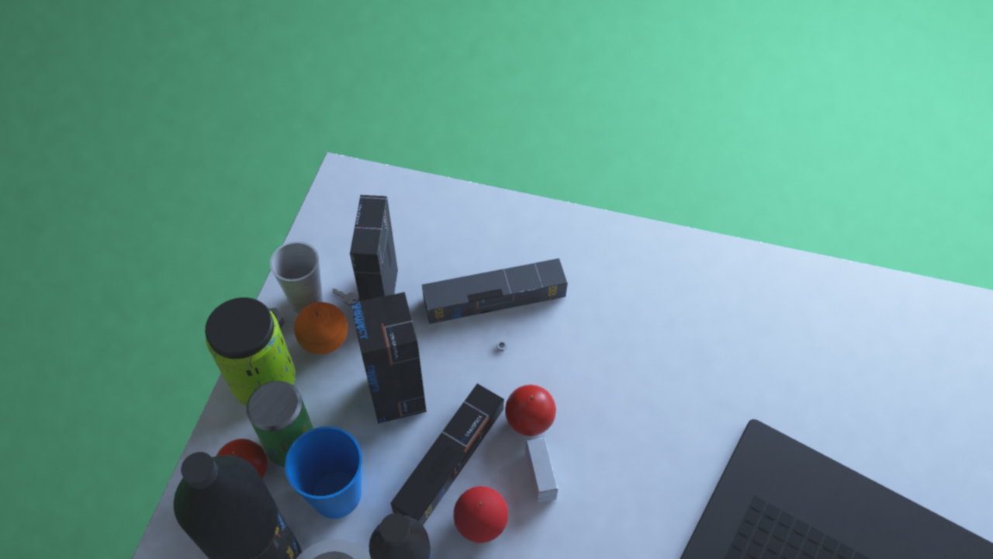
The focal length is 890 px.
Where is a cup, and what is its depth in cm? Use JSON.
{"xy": [326, 470], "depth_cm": 113.8}
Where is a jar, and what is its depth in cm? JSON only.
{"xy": [247, 346], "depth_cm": 108.1}
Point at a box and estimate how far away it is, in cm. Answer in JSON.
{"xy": [390, 356], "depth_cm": 105.0}
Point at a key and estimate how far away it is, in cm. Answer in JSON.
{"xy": [347, 296], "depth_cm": 129.3}
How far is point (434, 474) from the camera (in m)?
1.114
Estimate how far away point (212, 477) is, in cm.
83.0
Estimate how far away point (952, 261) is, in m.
2.323
